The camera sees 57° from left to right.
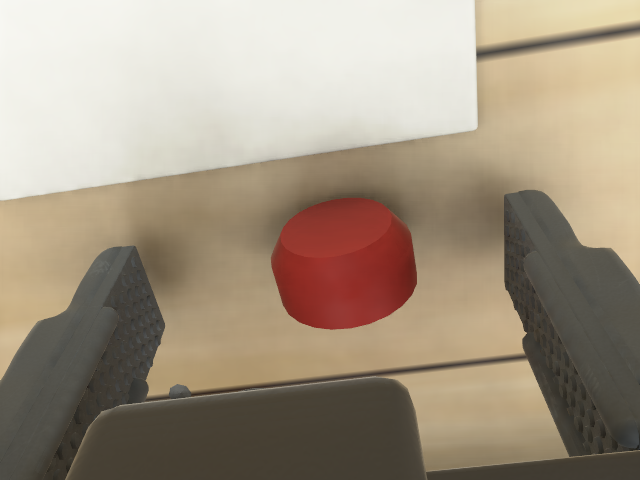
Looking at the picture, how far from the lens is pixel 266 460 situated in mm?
49

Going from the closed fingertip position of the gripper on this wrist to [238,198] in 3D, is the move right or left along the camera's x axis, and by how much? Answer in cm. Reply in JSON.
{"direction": "left", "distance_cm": 2.3}

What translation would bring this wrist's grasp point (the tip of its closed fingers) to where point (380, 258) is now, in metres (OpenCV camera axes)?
(0.013, -0.002, -0.023)

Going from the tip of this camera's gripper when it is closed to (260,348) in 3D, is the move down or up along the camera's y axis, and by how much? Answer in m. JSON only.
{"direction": "down", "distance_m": 0.029}

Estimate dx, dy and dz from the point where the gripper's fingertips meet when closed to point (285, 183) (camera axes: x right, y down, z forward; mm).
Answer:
(-10, -22, 2)

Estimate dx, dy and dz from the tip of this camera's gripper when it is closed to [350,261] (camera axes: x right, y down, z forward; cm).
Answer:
(0.6, -0.2, -2.4)

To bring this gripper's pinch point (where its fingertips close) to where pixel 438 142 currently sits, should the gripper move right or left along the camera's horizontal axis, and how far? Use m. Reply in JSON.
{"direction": "right", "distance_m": 0.030}

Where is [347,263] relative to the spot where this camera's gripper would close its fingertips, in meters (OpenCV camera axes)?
(0.005, -0.001, -0.024)

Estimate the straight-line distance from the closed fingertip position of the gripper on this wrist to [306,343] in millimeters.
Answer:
42

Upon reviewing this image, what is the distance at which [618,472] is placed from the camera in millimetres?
66

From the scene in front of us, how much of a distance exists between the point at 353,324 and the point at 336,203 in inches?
1.34

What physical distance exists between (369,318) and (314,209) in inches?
1.33

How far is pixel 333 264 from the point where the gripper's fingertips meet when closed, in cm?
2.4

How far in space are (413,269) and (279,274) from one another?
0.033 metres

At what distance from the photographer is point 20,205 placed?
0.164m

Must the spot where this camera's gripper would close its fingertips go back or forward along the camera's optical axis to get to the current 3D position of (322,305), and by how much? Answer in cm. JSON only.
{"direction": "back", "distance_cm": 2.1}

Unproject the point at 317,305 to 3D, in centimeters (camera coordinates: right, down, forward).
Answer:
(-0.1, 1.5, 13.8)

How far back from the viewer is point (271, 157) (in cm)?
15.3

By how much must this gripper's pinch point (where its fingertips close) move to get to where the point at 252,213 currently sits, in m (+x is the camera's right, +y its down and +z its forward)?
(-0.020, -0.014, 0.007)

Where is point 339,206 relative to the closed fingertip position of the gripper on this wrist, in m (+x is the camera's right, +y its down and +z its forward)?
(0.004, -0.015, -0.004)
